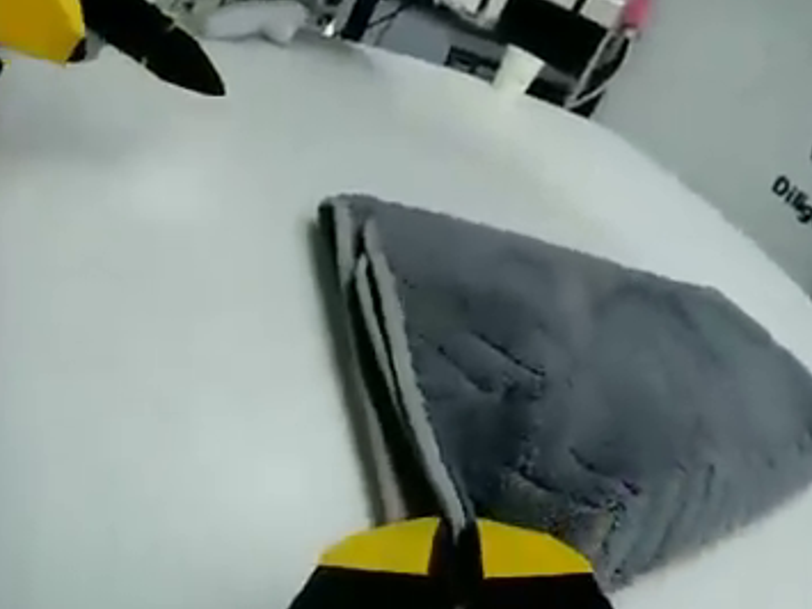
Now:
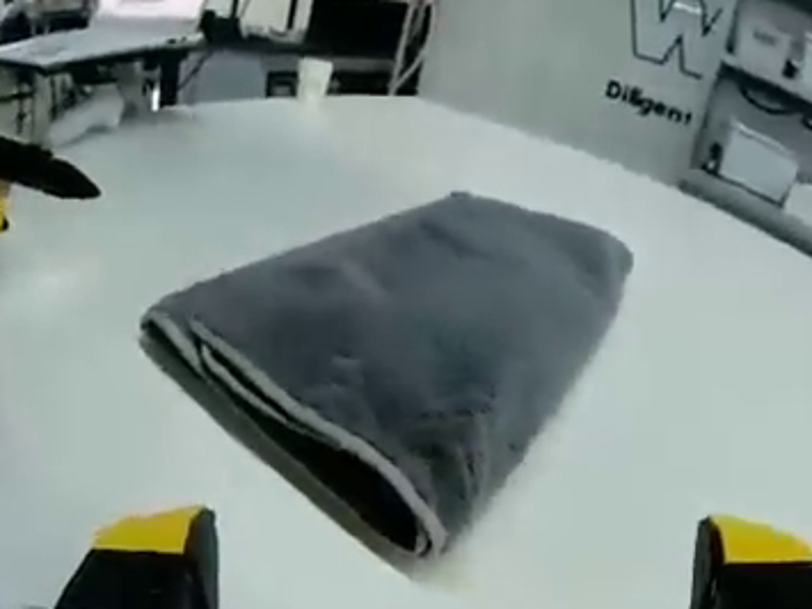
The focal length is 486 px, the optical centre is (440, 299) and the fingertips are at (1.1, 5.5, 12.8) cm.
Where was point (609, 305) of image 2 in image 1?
[809, 472]
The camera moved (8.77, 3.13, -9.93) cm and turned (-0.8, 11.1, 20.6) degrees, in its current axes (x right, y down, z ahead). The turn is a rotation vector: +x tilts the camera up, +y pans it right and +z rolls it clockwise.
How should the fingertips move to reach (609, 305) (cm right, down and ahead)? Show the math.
In image 1: (809, 472)
Lens distortion: too large to triangulate
Depth by eye: about 35.6 cm
Right of the camera: about 12.9 cm
Down from the camera: about 0.5 cm
From the fingertips = (right, down, depth) - fingertips = (12.9, 0.5, 35.6) - (1.1, 5.5, 12.8) = (11.8, -5.0, 22.8) cm
Would closing now pinch that exact spot? no
